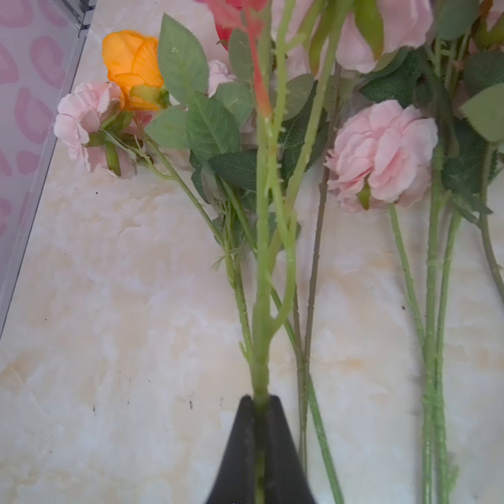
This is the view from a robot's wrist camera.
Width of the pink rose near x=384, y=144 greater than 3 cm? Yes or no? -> yes
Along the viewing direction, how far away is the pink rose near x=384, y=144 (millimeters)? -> It's about 176 mm away.
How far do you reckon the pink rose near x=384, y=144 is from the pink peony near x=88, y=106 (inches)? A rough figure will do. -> Roughly 9 in.
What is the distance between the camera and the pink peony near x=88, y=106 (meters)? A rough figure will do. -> The depth is 0.23 m.
